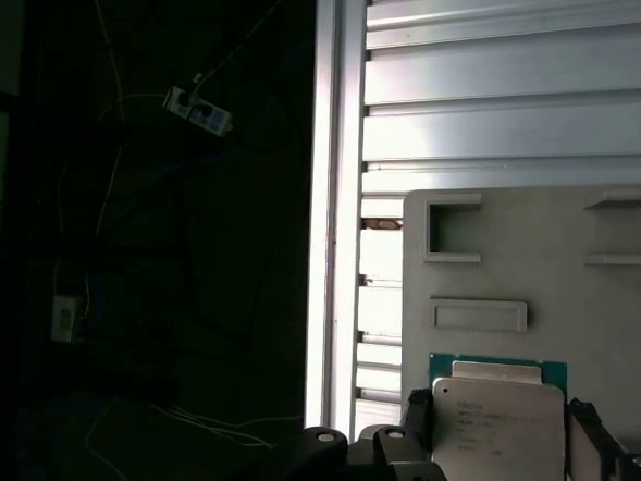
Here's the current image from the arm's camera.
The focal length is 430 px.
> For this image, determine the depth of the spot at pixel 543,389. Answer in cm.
13 cm
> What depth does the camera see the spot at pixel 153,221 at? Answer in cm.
124 cm
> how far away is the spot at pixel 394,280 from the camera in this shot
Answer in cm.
29 cm
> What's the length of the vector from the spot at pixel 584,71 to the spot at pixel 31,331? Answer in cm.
158 cm
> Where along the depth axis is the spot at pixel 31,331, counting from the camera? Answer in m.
1.35 m
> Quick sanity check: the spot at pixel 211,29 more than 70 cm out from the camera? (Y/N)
Y
